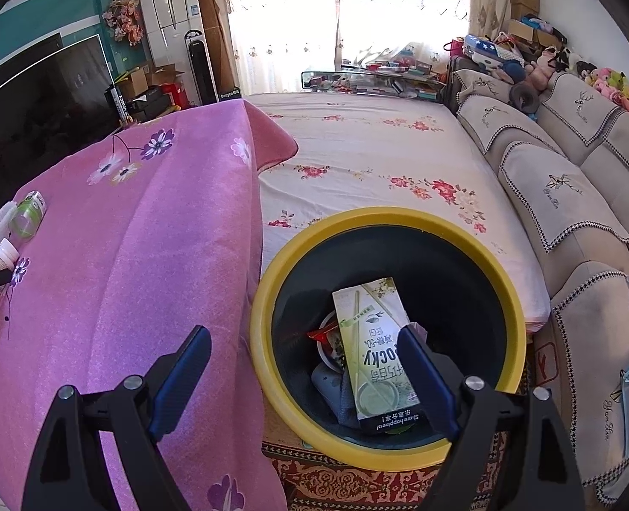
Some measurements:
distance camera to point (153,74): 140 centimeters
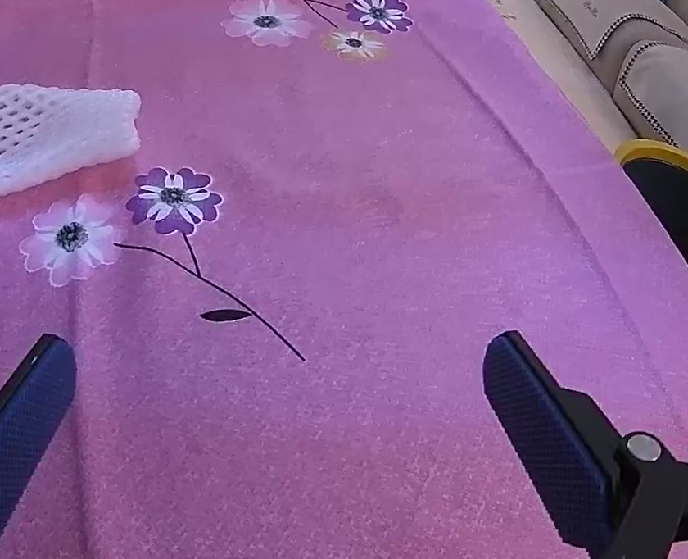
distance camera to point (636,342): 24 centimeters
